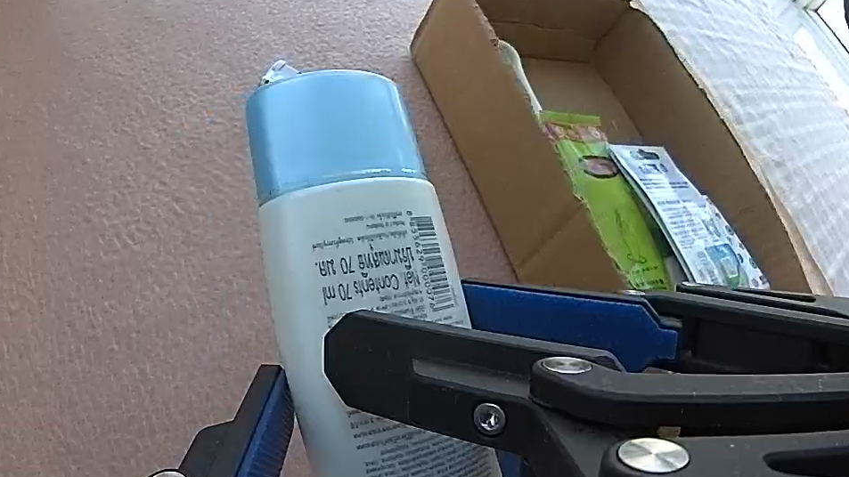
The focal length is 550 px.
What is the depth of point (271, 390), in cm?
11.2
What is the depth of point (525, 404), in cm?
7.6
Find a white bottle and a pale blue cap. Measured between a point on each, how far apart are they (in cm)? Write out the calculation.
White bottle: at (351, 220), depth ~ 11.9 cm
Pale blue cap: at (322, 127), depth ~ 12.4 cm
Difference across the image ~ 2.3 cm
Depth difference = 12.4 - 11.9 = 0.5 cm
Total distance = sqrt(difference across the image**2 + depth difference**2) = sqrt(2.3**2 + 0.5**2) = 2.4 cm
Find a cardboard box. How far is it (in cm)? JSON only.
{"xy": [593, 55], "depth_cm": 38.4}
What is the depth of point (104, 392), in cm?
17.4
